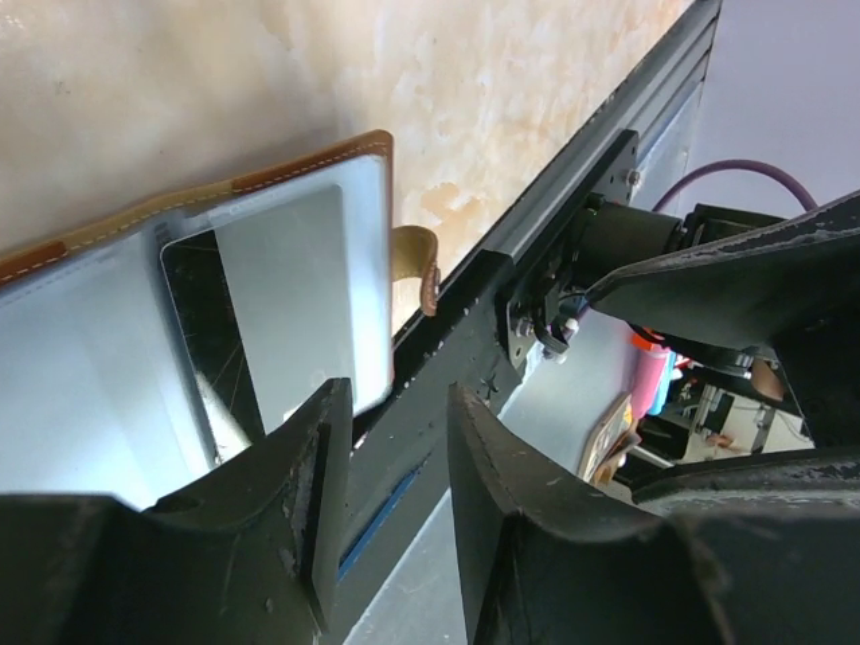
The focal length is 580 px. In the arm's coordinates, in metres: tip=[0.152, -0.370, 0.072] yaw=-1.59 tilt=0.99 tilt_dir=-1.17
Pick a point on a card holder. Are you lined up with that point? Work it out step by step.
Card holder: pixel (19, 382)
Where the gripper would land if lowered vertically: (275, 344)
Gap right in the image ≈ -0.064 m
Gap up in the image ≈ 0.020 m, after correcting for the viewing angle (in raw pixels, the point is below the landing spot)
Image right, in the arm's axes = (cos(yaw), sin(yaw)) = (cos(-1.59), sin(-1.59)) = (-0.019, -1.000)
Image up, in the arm's axes = (-sin(yaw), cos(yaw)) = (1.000, -0.019)
Move = gap right * image right + gap up * image up = -0.064 * (-0.019, -1.000) + 0.020 * (1.000, -0.019) = (0.021, 0.064) m
Target = tip + move = (0.152, -0.370) + (0.021, 0.064) = (0.173, -0.306) m
Distance to move = sqrt(0.021^2 + 0.064^2) = 0.067 m
Lined up (within 0.02 m)? 0.067 >= 0.02, so no
